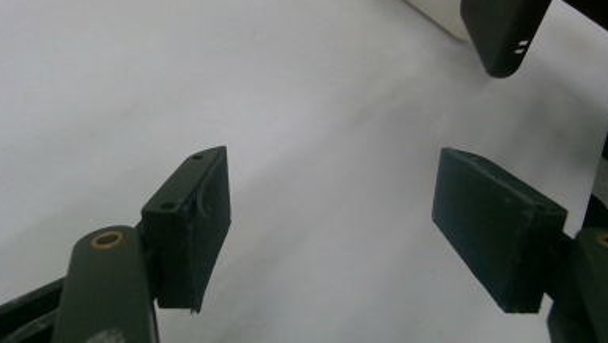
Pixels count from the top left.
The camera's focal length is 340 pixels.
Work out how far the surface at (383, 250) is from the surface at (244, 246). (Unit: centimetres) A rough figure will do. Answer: 7
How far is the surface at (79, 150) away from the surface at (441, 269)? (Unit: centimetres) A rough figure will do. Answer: 19
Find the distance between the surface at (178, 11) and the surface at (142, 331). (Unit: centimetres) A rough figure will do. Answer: 22
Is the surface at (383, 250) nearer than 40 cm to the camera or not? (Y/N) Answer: Y
